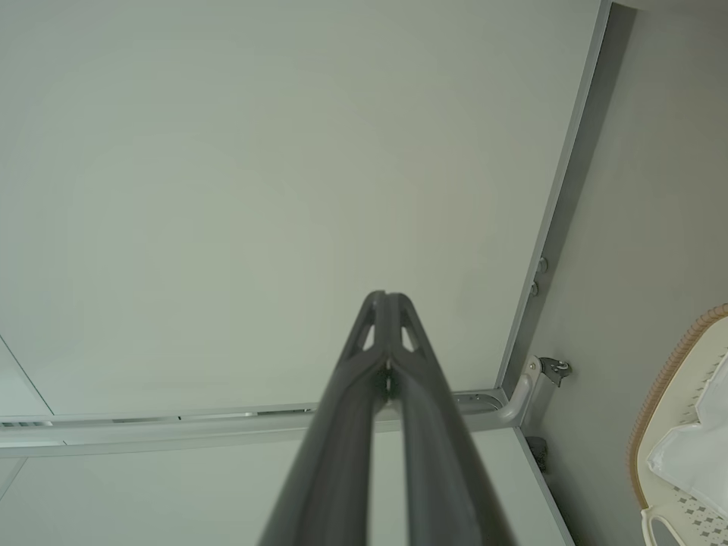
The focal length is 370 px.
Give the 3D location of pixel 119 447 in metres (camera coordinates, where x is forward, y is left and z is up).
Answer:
(0.853, 0.559, -0.398)

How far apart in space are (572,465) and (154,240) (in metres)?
0.984

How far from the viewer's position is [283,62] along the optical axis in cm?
57.9

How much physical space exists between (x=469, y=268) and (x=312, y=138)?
1.372 feet

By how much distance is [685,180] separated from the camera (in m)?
0.506

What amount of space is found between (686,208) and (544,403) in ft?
1.891

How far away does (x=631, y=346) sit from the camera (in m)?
0.623

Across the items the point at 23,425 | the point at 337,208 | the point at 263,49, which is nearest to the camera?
the point at 263,49

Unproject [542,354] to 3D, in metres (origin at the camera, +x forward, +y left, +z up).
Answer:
(0.907, -0.441, -0.202)

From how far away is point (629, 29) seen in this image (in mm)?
596

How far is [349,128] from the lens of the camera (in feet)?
2.085

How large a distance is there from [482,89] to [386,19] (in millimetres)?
190

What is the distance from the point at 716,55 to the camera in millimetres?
449

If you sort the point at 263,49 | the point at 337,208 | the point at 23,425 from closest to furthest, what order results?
1. the point at 263,49
2. the point at 337,208
3. the point at 23,425

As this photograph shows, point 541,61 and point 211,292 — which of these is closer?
point 541,61

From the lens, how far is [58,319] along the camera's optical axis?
31.15 inches

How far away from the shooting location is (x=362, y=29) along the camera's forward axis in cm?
56.1

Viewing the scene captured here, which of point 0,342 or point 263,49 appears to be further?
point 0,342

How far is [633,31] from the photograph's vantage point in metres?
0.586

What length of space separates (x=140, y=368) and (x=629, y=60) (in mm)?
1169

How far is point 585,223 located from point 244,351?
789 millimetres

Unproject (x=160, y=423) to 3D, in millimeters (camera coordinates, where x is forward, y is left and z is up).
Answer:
(915, 496, -368)

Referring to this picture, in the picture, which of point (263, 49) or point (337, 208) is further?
point (337, 208)
